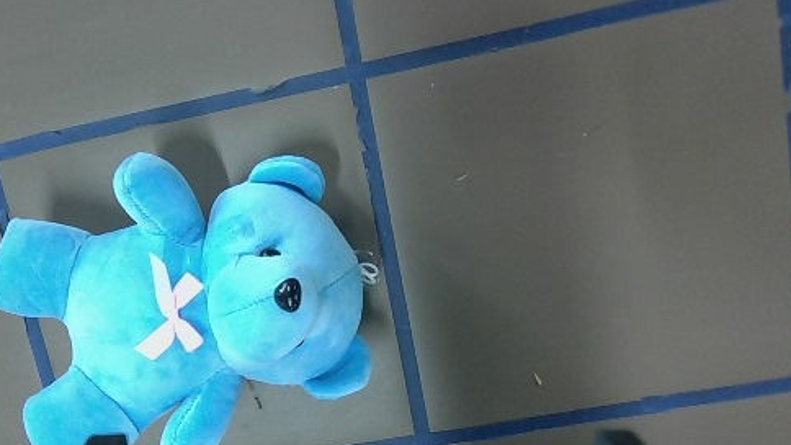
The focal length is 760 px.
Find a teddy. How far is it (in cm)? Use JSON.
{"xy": [180, 308], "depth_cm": 41.8}
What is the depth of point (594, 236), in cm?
44.5
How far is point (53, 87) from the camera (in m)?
0.464
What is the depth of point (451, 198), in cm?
45.0
